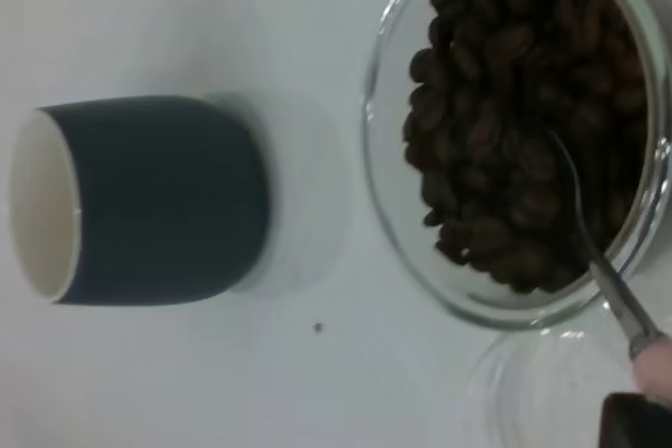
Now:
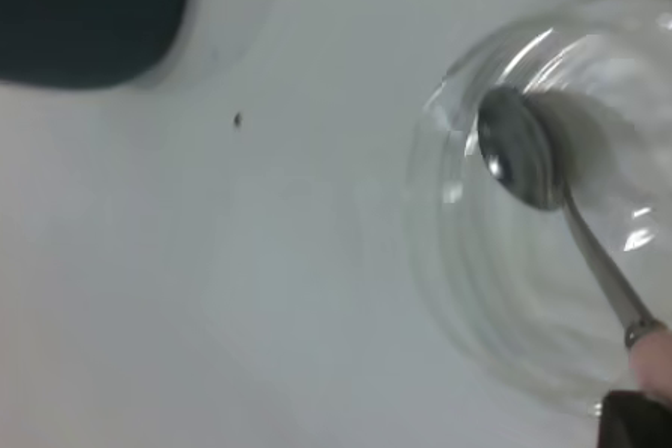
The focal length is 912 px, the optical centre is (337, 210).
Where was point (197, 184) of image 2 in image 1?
[287, 371]
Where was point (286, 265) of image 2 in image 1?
[367, 444]
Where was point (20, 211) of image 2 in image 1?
[125, 372]
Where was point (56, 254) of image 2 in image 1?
[162, 412]
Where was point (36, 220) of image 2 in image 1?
[142, 381]
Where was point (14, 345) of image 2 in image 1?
out of view
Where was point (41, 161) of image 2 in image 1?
[144, 333]
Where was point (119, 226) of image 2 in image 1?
[219, 396]
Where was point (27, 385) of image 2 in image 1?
out of view
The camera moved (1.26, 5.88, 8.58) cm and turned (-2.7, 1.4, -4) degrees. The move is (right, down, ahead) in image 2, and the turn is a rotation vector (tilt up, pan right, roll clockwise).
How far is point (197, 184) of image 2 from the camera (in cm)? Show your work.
In image 1: (287, 371)
Lens distortion: small
Without the rotation = (287, 371) rotated by (2.7, -1.4, 4) degrees = (255, 323)
Disparity in y = 323 − 184 = 139 px
Pixels from centre = 323 − 210 = 113 px
Depth = (focal length × move down − pixels from centre × move ahead) ÷ disparity = (912 × 5.88 − 113 × 8.58) ÷ 139 = (5362.56 − 969.54) ÷ 139 = 4393.02 ÷ 139 = 31.6 cm
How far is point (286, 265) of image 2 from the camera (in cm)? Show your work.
In image 1: (367, 444)
Lens distortion: small
Without the rotation = (367, 444) rotated by (2.7, -1.4, 4) degrees = (330, 399)
Disparity in y = 399 − 265 = 134 px
Pixels from centre = 399 − 210 = 189 px
Depth = (focal length × move down − pixels from centre × move ahead) ÷ disparity = (912 × 5.88 − 189 × 8.58) ÷ 134 = (5362.56 − 1621.62) ÷ 134 = 3740.94 ÷ 134 = 27.9 cm
